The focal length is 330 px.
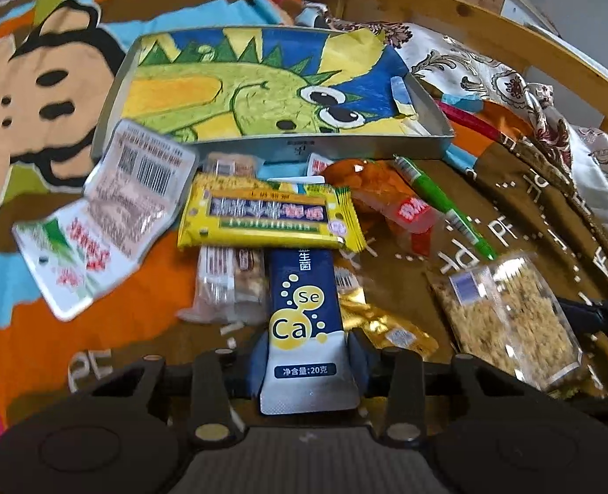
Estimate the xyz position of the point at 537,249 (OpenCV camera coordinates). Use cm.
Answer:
(21.0, 0.0, 23.9)

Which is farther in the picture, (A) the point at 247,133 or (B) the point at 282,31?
(B) the point at 282,31

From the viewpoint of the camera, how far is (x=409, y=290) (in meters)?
0.21

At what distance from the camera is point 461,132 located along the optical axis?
12.85 inches

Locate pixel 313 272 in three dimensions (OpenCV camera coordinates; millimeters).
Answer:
(5, 14, 181)

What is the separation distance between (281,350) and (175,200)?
13.0 centimetres

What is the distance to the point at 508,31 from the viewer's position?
351mm

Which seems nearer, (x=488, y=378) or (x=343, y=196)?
(x=488, y=378)

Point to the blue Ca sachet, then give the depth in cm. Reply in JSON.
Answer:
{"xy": [303, 320], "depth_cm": 16.0}

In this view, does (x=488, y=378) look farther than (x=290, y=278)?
No

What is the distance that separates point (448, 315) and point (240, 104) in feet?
0.96

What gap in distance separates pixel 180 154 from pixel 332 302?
141mm

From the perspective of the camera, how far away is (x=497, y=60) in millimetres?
394

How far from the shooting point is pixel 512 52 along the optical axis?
1.199 ft

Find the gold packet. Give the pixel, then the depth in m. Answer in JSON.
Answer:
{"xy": [388, 325], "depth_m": 0.182}

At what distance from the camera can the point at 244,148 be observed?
0.26 meters

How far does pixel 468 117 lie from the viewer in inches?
12.97

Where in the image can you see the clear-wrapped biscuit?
[229, 285]

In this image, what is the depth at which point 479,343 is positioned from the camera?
16.6 centimetres

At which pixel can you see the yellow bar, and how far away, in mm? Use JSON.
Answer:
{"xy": [269, 217], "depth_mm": 189}

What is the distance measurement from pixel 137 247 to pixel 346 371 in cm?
15.7
